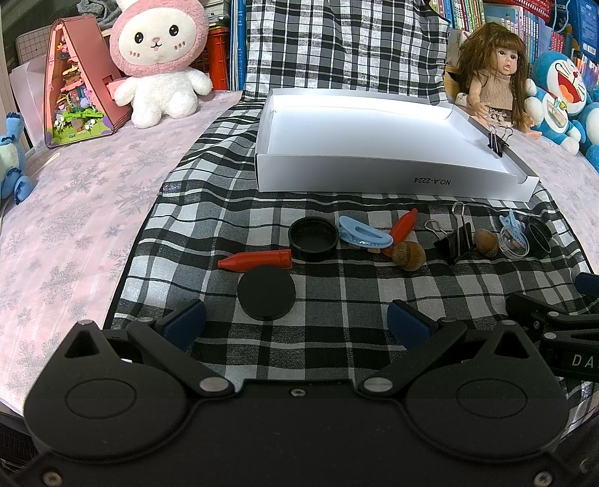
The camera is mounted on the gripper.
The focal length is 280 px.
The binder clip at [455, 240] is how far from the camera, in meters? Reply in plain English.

The binder clip at [455, 240] appears at a camera distance of 0.18 m.

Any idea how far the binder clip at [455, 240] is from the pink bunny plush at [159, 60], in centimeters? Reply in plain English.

The distance of the binder clip at [455, 240] from the pink bunny plush at [159, 60] is about 46 cm.

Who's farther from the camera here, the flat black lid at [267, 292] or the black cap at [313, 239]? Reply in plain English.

When the flat black lid at [267, 292] and the black cap at [313, 239] are compared by camera distance, the farther is the black cap.

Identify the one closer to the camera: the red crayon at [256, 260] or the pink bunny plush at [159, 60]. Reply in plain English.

Between the red crayon at [256, 260] and the pink bunny plush at [159, 60], the one closer to the camera is the red crayon.

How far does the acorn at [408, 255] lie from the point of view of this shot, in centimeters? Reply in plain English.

The range from the camera to the acorn at [408, 255] is 17 cm.

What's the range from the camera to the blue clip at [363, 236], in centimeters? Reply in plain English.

Looking through the camera, the blue clip at [363, 236] is about 19 cm away.

